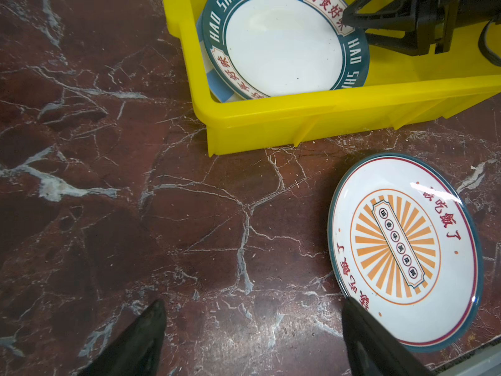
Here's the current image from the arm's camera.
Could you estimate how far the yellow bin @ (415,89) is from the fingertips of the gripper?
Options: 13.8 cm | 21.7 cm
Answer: 21.7 cm
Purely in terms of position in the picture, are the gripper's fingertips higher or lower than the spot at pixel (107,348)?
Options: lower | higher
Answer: higher
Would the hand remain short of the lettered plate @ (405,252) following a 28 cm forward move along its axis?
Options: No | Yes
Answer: No
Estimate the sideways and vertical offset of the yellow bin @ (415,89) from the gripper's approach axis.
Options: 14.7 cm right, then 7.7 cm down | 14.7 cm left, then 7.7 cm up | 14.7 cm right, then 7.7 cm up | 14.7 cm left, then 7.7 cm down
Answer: 14.7 cm right, then 7.7 cm up
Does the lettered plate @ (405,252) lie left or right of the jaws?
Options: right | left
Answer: right
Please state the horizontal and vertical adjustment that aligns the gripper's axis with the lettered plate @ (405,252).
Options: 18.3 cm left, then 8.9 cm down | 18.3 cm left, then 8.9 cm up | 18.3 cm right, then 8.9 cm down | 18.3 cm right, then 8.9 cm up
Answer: 18.3 cm right, then 8.9 cm down
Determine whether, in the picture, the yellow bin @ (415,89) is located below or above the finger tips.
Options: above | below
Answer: above
